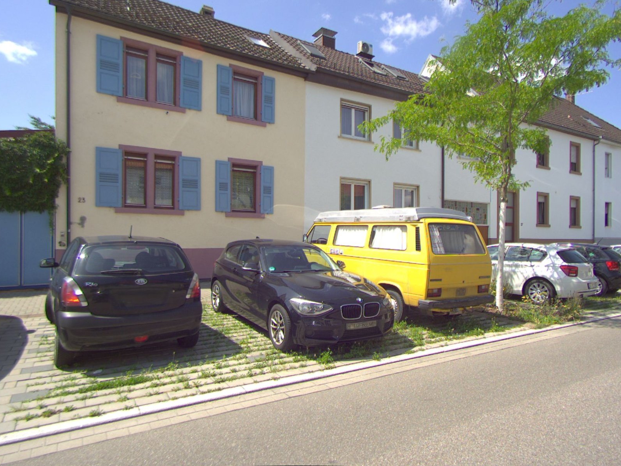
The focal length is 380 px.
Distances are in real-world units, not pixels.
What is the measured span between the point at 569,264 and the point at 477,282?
12.3 ft

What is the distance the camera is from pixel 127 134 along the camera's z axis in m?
10.5

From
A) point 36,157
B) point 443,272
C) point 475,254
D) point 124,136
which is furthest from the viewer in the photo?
point 124,136

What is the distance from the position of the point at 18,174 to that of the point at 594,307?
13.8m

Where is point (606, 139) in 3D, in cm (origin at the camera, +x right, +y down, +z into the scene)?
(1877, -571, 2471)

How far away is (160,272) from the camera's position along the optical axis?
15.1 ft

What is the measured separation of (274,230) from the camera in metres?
13.0

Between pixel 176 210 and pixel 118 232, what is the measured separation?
64.9 inches

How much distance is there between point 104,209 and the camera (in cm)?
1024

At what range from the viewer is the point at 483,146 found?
8690mm

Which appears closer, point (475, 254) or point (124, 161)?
point (475, 254)

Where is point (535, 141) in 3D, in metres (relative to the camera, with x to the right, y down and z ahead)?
(5.46, -2.13, 9.43)

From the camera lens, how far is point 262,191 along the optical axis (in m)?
12.7

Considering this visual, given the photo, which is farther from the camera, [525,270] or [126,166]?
[126,166]

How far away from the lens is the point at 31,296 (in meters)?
8.06

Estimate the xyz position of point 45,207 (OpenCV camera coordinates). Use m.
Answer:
(-6.68, -0.62, 9.50)

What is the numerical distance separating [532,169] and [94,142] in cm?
2074

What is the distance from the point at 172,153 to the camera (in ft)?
36.7

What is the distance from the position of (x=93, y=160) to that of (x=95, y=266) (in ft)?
22.5

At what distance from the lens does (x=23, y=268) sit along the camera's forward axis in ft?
30.5

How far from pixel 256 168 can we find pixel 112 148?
4.29 meters

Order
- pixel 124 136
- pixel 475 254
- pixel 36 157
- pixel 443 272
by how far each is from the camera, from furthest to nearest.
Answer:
pixel 124 136 > pixel 36 157 > pixel 475 254 > pixel 443 272

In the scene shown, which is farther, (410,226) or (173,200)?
(173,200)
